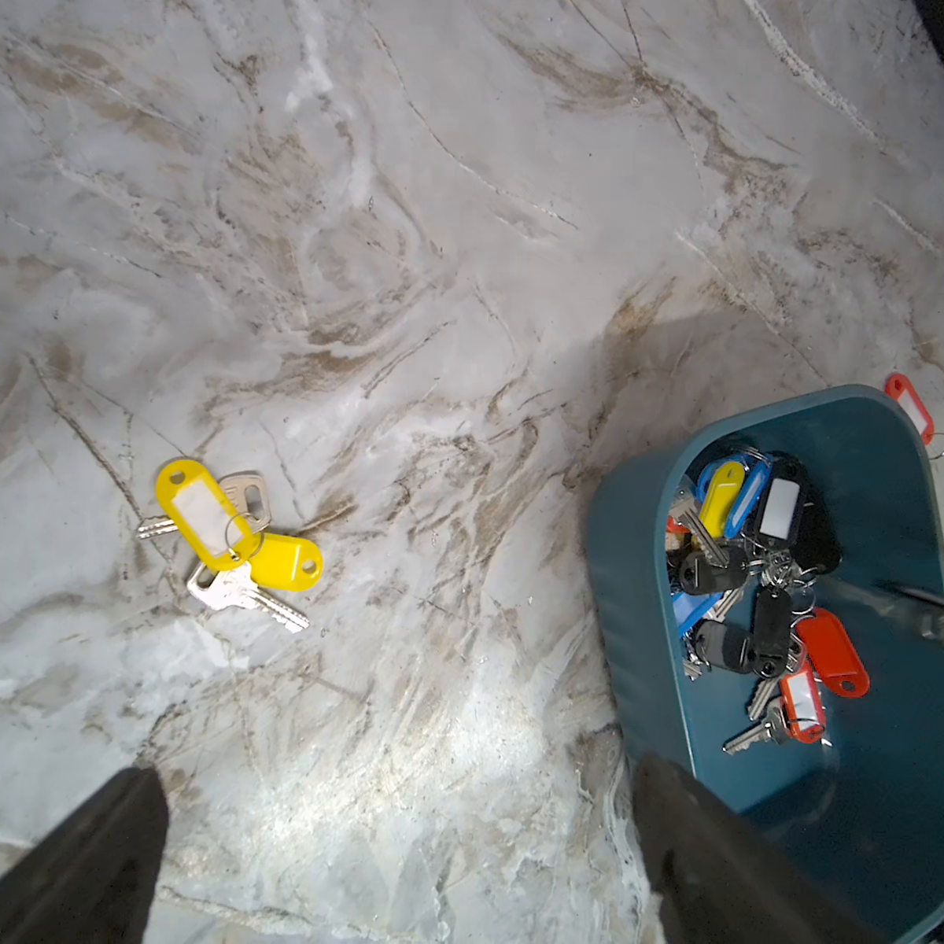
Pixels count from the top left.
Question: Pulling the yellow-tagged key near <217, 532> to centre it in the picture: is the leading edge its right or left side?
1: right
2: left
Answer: 1

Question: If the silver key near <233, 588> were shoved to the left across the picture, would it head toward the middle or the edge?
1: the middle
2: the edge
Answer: 2

